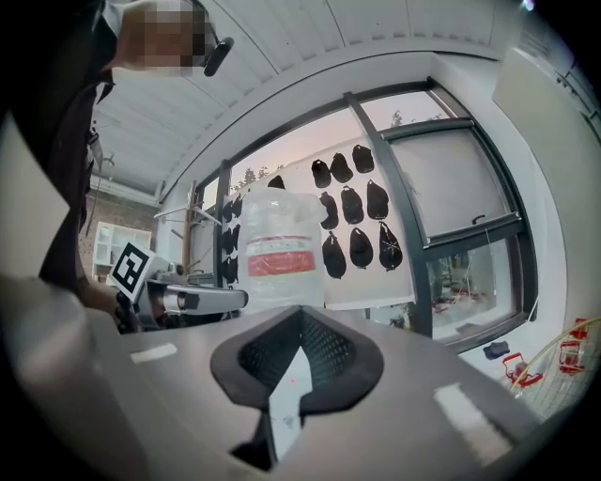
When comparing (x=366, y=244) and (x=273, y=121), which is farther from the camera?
(x=273, y=121)

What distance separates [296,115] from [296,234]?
1544mm

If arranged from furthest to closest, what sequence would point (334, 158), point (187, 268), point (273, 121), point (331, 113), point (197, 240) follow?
point (197, 240), point (273, 121), point (331, 113), point (334, 158), point (187, 268)

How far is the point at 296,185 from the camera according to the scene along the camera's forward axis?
114.0cm

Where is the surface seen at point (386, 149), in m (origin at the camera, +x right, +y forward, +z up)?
(0.555, 0.797, 0.586)

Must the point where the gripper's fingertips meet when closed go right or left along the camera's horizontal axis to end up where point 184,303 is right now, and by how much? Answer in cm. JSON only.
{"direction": "left", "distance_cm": 13.0}

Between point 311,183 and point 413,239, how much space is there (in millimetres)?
805

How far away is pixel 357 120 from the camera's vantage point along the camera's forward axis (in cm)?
98.2

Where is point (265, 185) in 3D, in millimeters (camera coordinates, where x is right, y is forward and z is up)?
(-374, 1299, 490)

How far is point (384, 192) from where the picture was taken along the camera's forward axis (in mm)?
819

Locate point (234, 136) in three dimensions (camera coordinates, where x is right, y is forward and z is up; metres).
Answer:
(-0.824, 1.378, 1.177)

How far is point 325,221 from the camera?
39.06 inches

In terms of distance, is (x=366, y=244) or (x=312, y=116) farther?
(x=312, y=116)

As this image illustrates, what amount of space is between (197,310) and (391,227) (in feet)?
3.015

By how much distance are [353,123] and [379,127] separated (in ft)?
0.823

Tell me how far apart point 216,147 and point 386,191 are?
1949mm

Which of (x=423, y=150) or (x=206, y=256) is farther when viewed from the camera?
(x=206, y=256)

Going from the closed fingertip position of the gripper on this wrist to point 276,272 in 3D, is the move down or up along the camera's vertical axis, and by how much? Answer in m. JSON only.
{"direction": "down", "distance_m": 0.040}

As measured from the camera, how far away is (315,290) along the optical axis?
1.254 ft

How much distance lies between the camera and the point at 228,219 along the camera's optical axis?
145.5 cm

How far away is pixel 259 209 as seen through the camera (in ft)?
1.305

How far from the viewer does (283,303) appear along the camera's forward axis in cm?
34.0

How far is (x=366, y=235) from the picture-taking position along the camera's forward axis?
84.8 centimetres

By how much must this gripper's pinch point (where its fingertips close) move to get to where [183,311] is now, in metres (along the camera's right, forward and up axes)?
(-0.131, 0.016, -0.033)

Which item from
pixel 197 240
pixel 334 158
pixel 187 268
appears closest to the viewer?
pixel 187 268

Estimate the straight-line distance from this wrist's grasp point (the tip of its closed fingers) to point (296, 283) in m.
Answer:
0.260

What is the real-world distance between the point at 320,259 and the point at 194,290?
0.349 metres
